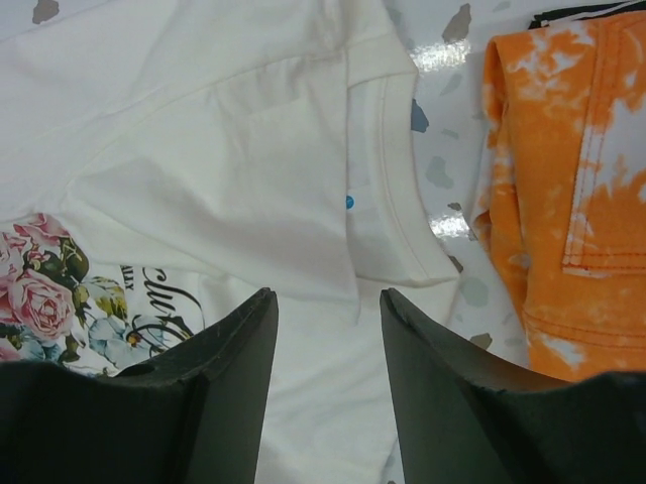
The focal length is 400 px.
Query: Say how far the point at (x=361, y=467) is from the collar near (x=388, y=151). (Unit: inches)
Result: 10.1
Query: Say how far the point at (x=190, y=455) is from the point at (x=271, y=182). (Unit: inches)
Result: 8.4
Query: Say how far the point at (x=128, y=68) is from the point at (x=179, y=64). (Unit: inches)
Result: 1.3
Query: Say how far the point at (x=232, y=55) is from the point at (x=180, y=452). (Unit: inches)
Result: 9.2
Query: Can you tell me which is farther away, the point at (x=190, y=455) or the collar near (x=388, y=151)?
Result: collar near (x=388, y=151)
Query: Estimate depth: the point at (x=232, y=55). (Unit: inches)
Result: 9.4
